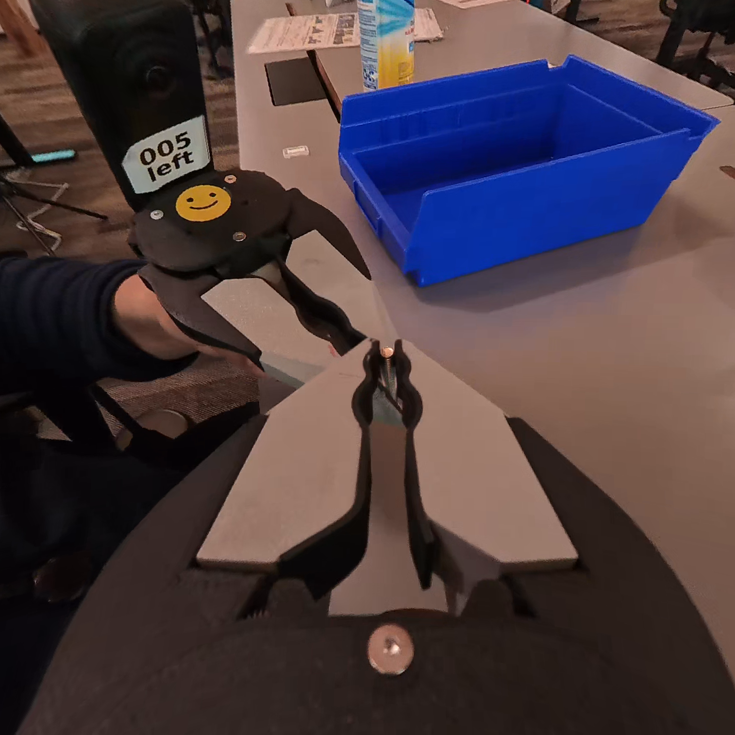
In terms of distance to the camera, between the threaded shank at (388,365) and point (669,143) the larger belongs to point (669,143).
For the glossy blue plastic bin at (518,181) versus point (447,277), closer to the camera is the glossy blue plastic bin at (518,181).
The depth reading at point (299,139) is 0.61 m.
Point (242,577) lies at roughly 0.06 m from the camera.
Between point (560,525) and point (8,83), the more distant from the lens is point (8,83).
